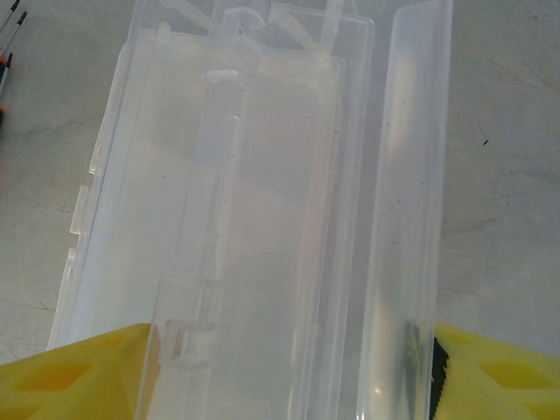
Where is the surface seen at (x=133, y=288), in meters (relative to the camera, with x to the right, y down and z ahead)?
(-0.115, 0.063, 0.277)

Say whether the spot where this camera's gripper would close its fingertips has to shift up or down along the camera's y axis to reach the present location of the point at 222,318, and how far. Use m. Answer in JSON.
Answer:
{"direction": "down", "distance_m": 0.050}

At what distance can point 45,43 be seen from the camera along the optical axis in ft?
1.025

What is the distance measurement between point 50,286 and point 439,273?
0.324m

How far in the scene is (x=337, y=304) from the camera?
0.281 meters

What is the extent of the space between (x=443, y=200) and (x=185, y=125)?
238 mm

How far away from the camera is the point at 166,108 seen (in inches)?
12.08

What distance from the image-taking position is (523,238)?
30.2cm

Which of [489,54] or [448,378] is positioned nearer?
[448,378]

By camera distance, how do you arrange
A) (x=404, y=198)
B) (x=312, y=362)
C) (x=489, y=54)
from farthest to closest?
1. (x=489, y=54)
2. (x=404, y=198)
3. (x=312, y=362)

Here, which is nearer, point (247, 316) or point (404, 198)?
point (247, 316)

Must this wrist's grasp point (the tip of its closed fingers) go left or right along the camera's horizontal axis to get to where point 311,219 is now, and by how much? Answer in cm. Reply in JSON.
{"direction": "right", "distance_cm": 2.9}

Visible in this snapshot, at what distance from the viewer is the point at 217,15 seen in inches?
12.52

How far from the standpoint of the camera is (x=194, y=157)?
29.9cm

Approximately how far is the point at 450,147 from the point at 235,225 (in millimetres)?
207

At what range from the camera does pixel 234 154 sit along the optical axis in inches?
11.78

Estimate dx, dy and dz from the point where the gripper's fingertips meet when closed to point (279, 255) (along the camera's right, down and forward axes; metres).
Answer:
(0.001, 0.002, 0.191)

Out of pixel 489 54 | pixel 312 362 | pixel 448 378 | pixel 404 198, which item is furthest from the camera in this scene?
pixel 489 54

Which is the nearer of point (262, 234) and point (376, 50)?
point (262, 234)

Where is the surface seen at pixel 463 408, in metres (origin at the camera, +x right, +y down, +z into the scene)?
(0.036, 0.038, 0.065)

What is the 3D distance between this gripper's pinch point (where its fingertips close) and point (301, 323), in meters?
0.193

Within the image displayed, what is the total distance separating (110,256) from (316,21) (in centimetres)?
28.0

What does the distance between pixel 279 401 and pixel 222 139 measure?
21.9cm

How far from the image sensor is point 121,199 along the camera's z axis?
291 millimetres

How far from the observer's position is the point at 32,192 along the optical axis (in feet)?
0.949

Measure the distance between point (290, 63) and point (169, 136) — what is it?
0.424 ft

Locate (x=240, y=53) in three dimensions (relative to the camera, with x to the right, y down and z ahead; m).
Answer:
(-0.033, -0.144, 0.314)
